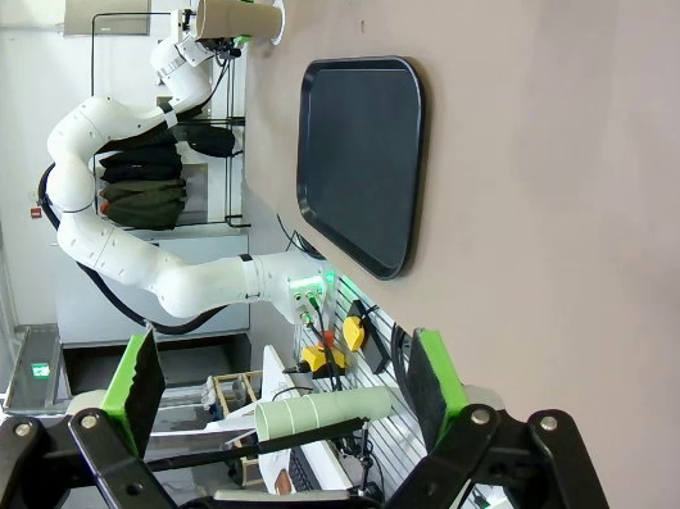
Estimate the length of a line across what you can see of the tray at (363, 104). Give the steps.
Actual size ≈ 26.5 cm
Opposite edges: (354, 259), (365, 58)
Apparent size = sqrt((365 - 354)^2 + (259 - 58)^2) = 201 px
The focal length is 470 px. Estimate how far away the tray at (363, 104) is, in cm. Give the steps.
Depth = focal length * actual size / apparent size = 470 * 26.5 / 201 = 62.0 cm
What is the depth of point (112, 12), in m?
3.81
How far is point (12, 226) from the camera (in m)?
4.06
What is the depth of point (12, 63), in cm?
365.9
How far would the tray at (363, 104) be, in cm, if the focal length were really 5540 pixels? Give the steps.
Depth = focal length * actual size / apparent size = 5540 * 26.5 / 201 = 730.4 cm
